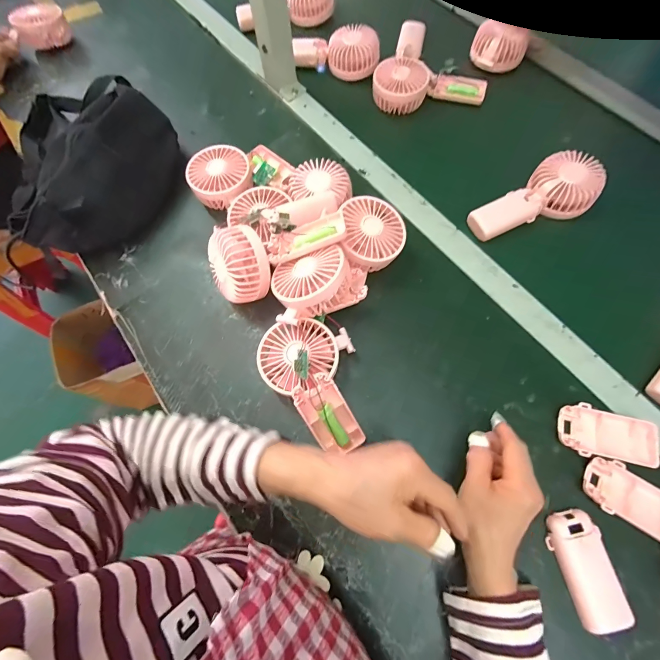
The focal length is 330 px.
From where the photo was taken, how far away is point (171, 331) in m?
0.429

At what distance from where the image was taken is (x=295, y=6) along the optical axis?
0.617 m

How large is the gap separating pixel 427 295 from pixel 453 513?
0.254 meters

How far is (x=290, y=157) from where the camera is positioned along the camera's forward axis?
540mm

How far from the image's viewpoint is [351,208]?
0.402 m

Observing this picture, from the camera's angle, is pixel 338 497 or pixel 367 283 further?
pixel 367 283

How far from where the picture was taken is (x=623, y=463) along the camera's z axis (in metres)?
0.344

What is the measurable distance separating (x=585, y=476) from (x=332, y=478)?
291 millimetres

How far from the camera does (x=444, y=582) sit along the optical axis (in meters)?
0.320

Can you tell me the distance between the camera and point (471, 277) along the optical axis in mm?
439

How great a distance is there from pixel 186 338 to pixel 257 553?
10.55 inches

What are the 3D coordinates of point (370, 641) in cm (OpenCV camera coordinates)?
(3.8, 29.0, 31.2)

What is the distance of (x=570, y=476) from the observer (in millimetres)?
353

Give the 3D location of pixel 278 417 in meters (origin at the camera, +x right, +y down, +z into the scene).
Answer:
(-0.060, 0.103, 0.391)

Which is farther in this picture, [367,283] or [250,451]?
[367,283]

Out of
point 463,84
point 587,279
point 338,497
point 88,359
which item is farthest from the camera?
point 88,359

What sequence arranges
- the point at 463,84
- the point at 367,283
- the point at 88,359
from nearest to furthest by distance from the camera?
the point at 367,283
the point at 463,84
the point at 88,359

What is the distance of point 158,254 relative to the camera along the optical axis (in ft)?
1.556

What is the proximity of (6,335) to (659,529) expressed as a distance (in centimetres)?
221.4

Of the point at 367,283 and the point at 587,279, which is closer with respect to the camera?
the point at 367,283

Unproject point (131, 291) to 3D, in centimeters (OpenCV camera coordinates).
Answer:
(-26.6, -5.1, 44.9)

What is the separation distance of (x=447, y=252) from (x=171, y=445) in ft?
1.289

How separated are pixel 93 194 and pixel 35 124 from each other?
0.270m
